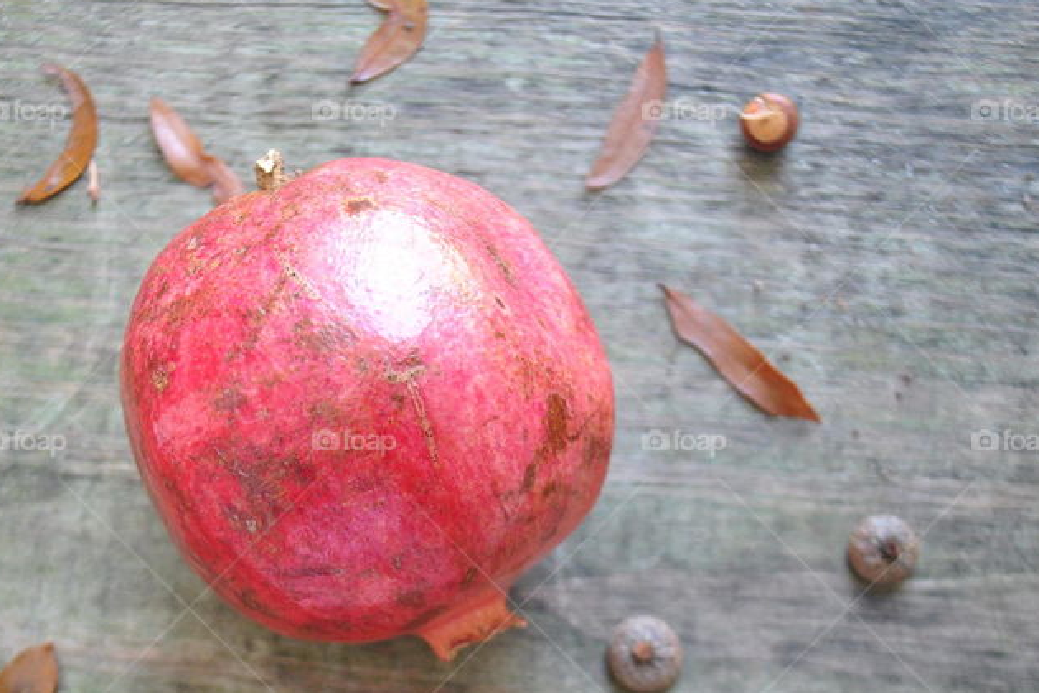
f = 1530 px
1. Tell me the distance from the viewpoint to the pomegranate at (368, 400). (Unit: meters)
0.261 metres.
2. Judging by the image, how wide do you think the pomegranate at (368, 400) is? (Unit: meters)
0.091 metres.
